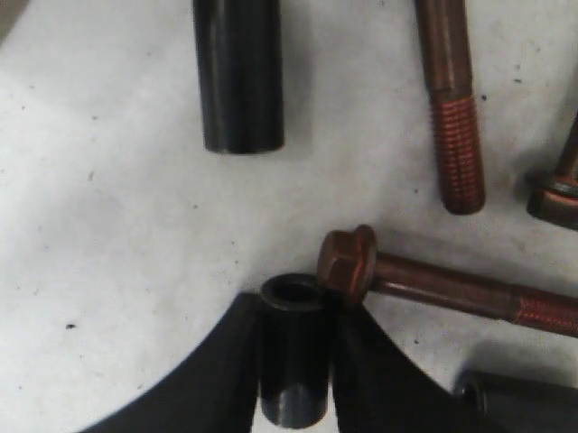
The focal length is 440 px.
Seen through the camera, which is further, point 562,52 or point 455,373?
point 455,373

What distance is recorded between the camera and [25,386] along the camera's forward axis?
129mm

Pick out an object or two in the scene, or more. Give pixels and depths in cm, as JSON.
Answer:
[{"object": "black sleeve", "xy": [293, 360], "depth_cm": 10.3}, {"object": "tabletop", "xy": [108, 225], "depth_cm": 11.4}]

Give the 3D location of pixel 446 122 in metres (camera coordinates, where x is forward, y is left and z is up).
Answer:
(0.098, -0.034, 0.016)

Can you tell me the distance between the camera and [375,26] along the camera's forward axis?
9.8cm

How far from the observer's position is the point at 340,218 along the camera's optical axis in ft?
0.365

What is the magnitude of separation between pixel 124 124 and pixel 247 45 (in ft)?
0.126

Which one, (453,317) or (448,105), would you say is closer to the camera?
(448,105)

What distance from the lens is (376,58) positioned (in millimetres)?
100

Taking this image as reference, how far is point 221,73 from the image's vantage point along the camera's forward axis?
89mm

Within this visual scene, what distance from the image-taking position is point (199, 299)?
11.9 centimetres

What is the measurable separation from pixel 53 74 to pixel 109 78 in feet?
0.042

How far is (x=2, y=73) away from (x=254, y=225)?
0.068 metres

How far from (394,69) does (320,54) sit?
17 mm

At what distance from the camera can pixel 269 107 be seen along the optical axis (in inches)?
3.64

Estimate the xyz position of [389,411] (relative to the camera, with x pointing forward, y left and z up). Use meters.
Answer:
(0.066, -0.015, -0.032)

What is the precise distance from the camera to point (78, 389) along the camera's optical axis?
129mm

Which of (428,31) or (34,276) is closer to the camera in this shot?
(428,31)
